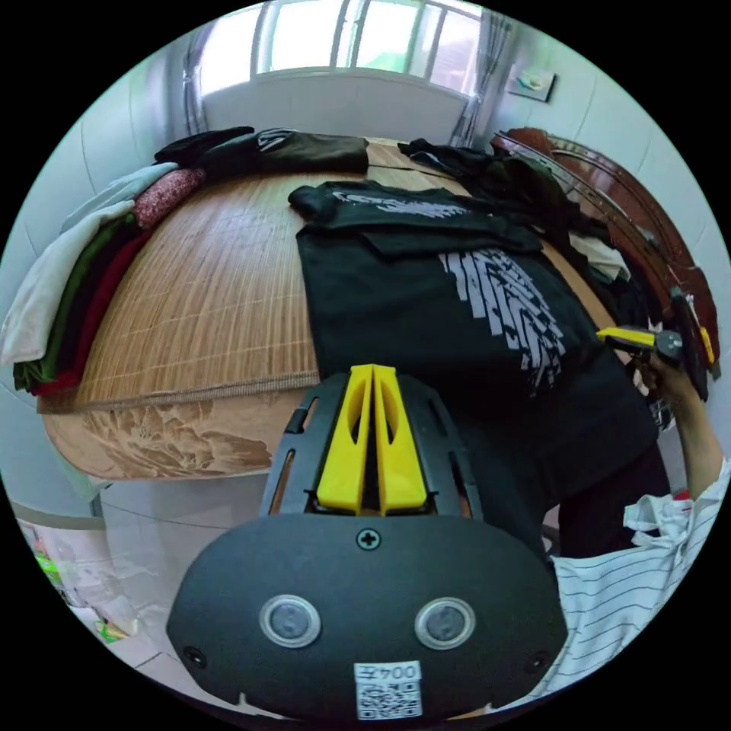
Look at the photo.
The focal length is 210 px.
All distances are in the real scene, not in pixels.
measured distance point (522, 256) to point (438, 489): 57 cm
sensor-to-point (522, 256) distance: 39 cm
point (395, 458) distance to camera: 7 cm
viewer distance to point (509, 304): 29 cm
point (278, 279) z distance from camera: 27 cm
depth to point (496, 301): 29 cm
